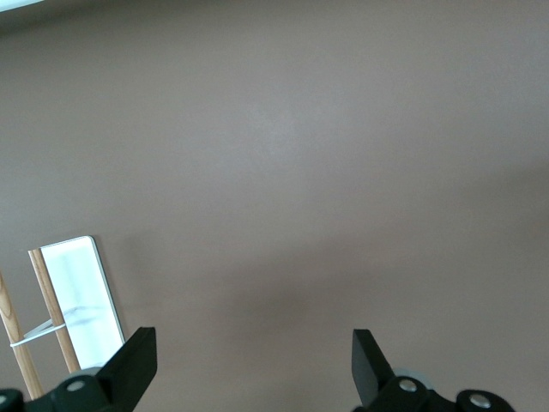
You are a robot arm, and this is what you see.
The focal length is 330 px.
> distance camera pixel (402, 369)
Reply in plain English.
Roughly 578mm from the viewpoint.
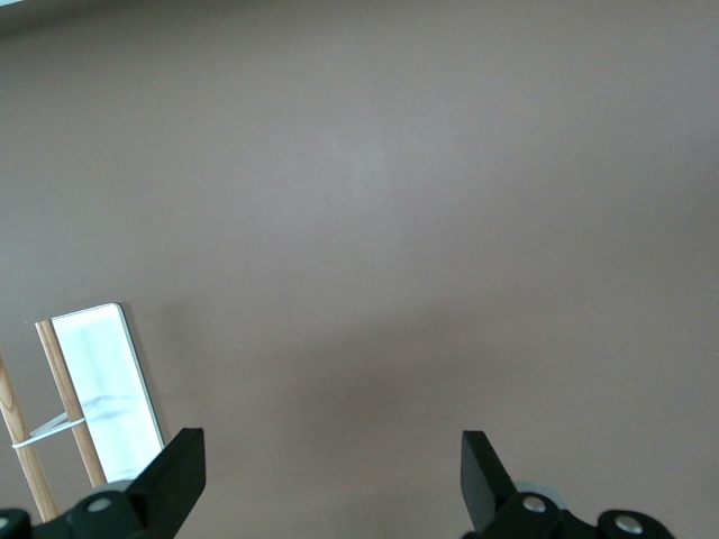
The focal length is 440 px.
> distance camera pixel (117, 398)
Reply in plain English.
Roughly 591mm from the viewpoint.
